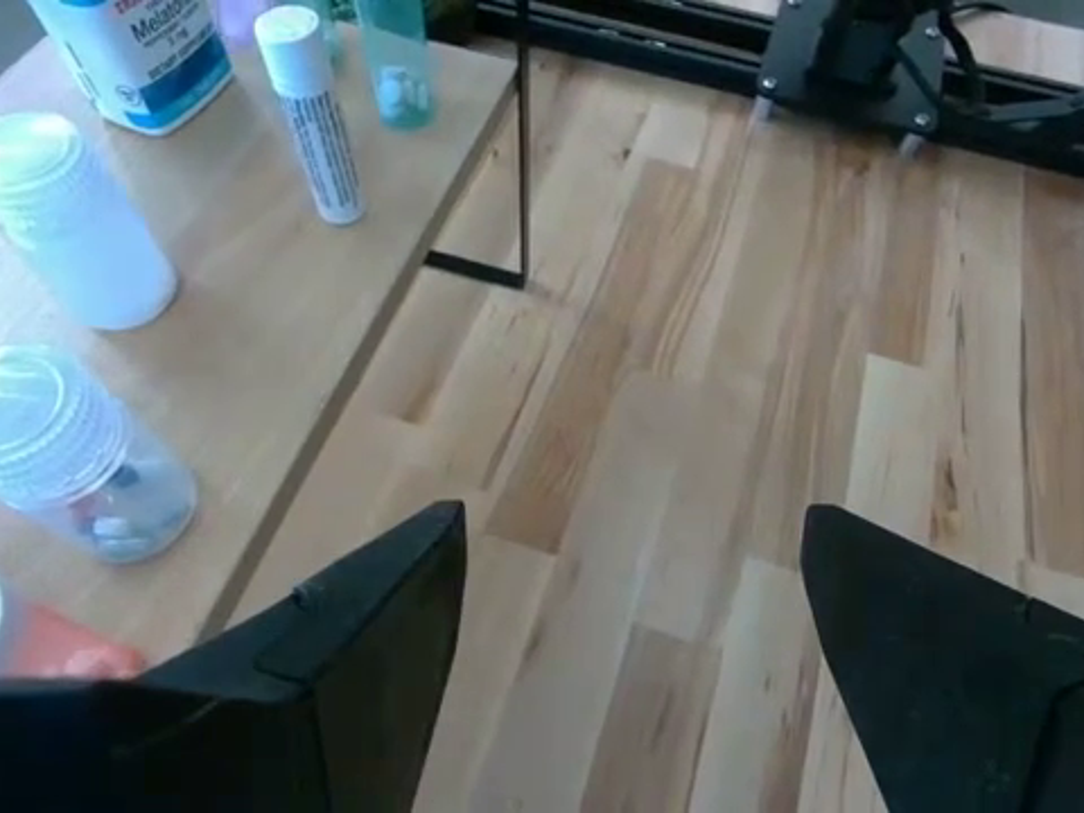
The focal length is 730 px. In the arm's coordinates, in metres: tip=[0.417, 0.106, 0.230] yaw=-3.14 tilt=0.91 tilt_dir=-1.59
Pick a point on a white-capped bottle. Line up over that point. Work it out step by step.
White-capped bottle: at (299, 37)
Going straight down, the gripper lands at: (591, 757)
Error right in the picture ≈ -0.091 m
Error up in the picture ≈ 0.159 m
Picture right, in the arm's axes = (cos(yaw), sin(yaw)) = (cos(-3.14), sin(-3.14)) = (-1.000, -0.002)
Picture up, in the arm's axes = (-sin(yaw), cos(yaw)) = (0.002, -1.000)
Move = error right * picture right + error up * picture up = -0.091 * (-1.000, -0.002) + 0.159 * (0.002, -1.000) = (0.091, -0.159) m
Target = tip + move = (0.417, 0.106) + (0.091, -0.159) = (0.508, -0.053) m
Distance to move = sqrt(0.091^2 + (-0.159)^2) = 0.183 m
Lined up already (within 0.02 m)? 0.183 >= 0.02, so no
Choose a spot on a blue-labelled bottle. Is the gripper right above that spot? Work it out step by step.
Blue-labelled bottle: at (394, 71)
Going straight down, the gripper lands at: (591, 757)
Error right in the picture ≈ -0.081 m
Error up in the picture ≈ 0.217 m
Picture right, in the arm's axes = (cos(yaw), sin(yaw)) = (cos(-3.14), sin(-3.14)) = (-1.000, -0.002)
Picture up, in the arm's axes = (-sin(yaw), cos(yaw)) = (0.002, -1.000)
Move = error right * picture right + error up * picture up = -0.081 * (-1.000, -0.002) + 0.217 * (0.002, -1.000) = (0.081, -0.217) m
Target = tip + move = (0.417, 0.106) + (0.081, -0.217) = (0.498, -0.111) m
Distance to move = sqrt(0.081^2 + (-0.217)^2) = 0.232 m
Lined up (within 0.02 m)? 0.232 >= 0.02, so no
